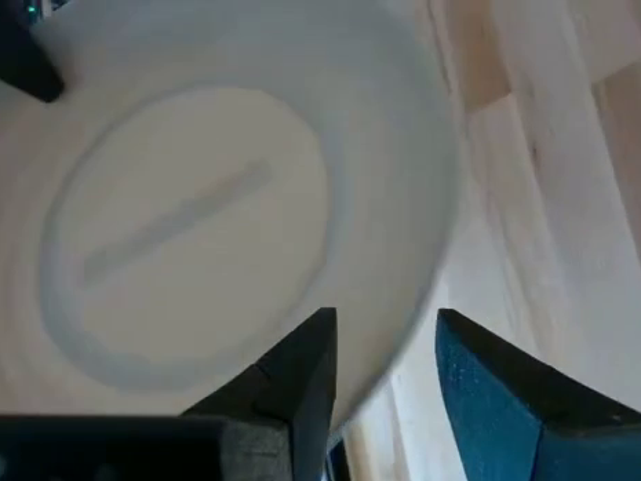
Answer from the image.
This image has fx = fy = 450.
Determine the lateral and vertical displacement of the end effector required to align it with the cream plate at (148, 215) in the tool frame.
[A] left 3.7in and up 0.3in
[B] right 3.7in and up 0.3in
A
How far forward is the cream plate, measured from the fingertips along where the gripper points?
[A] 4.5in
[B] 3.1in
B
